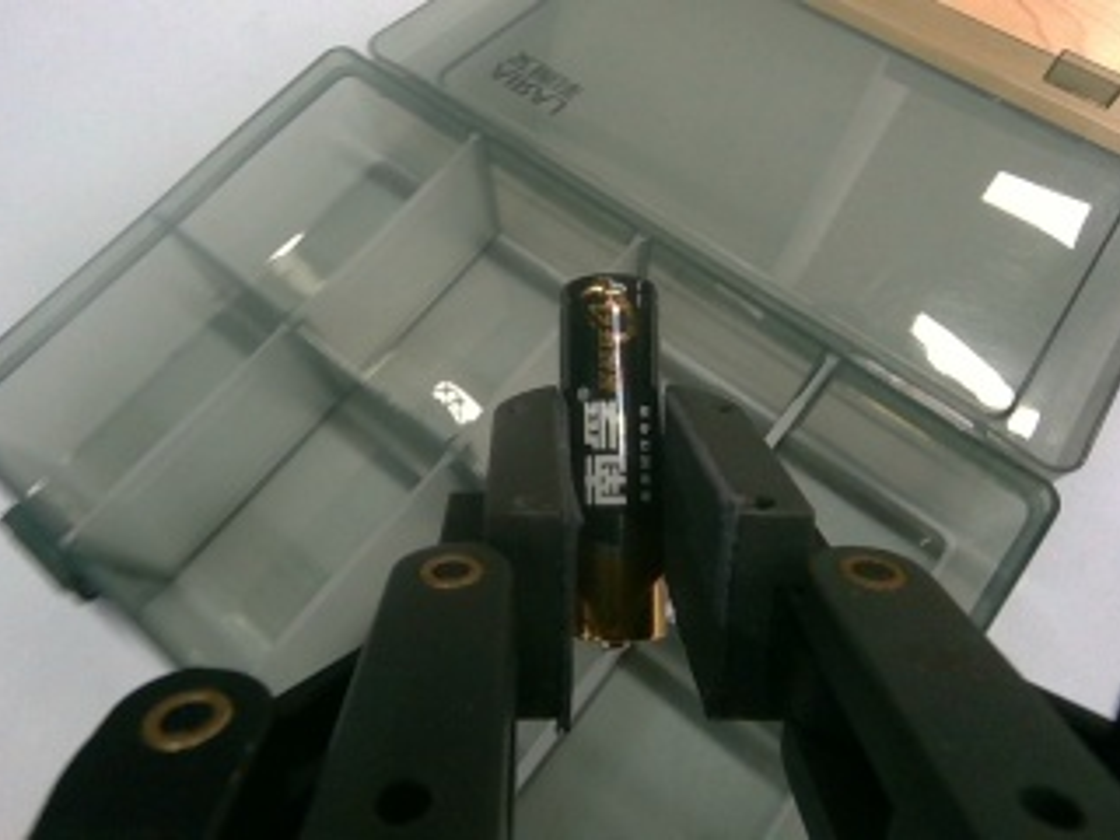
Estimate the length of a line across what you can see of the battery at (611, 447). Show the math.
True size ≈ 4.9 cm
Edge pixels: (606, 274), (618, 645)
Apparent size = √((618 - 606)² + (645 - 274)²) = 371 px
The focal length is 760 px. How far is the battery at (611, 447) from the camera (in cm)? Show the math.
Depth = focal length × true size / apparent size = 760 × 4.9 / 371 = 10.0 cm
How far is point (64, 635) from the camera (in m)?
0.184
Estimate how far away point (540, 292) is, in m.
0.209
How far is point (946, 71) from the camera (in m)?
0.227
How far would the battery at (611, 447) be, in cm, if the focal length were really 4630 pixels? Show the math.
Depth = focal length × true size / apparent size = 4630 × 4.9 / 371 = 61.2 cm
